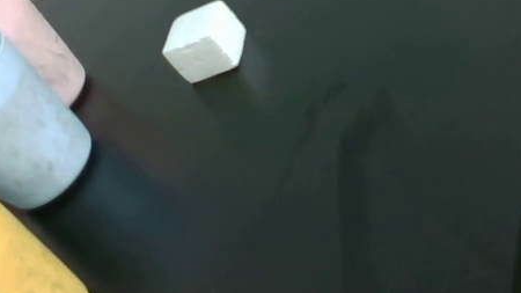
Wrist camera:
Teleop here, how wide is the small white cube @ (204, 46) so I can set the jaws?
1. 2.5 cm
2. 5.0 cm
2. 5.0 cm
